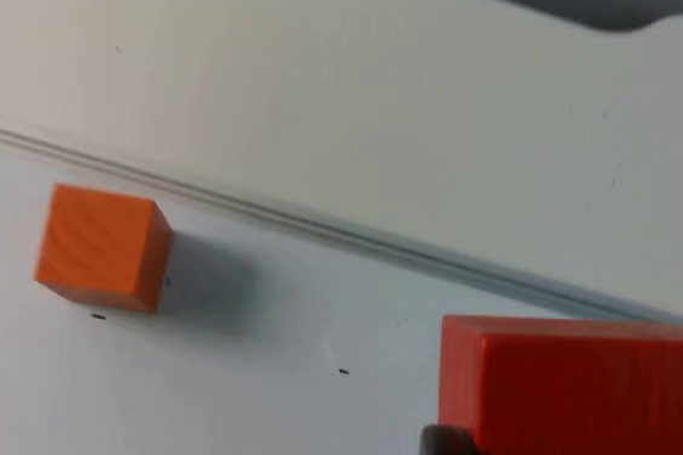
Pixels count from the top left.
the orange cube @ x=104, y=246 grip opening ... 7 cm
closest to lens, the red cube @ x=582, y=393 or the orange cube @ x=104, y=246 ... the red cube
